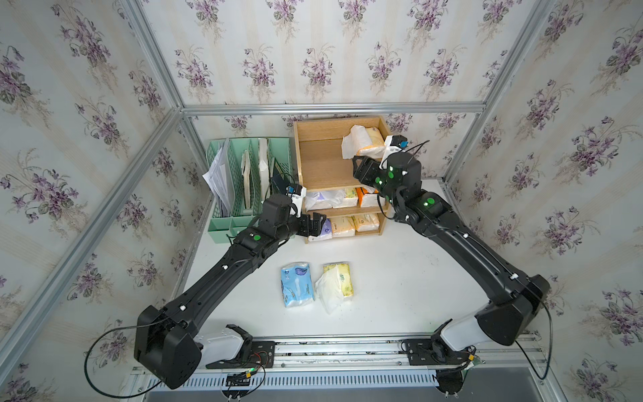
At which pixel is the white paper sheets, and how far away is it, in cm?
(224, 191), 91.1 cm
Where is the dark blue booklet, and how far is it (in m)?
(280, 186), 1.034 m
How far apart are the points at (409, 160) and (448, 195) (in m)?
0.820
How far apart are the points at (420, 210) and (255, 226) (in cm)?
38.2
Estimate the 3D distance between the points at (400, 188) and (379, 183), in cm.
7.7
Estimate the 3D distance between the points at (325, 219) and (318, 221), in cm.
6.8
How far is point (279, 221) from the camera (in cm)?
59.1
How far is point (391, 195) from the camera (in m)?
0.557
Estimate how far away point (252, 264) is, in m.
0.515
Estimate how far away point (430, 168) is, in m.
1.234
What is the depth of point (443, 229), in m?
0.481
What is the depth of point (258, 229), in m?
0.595
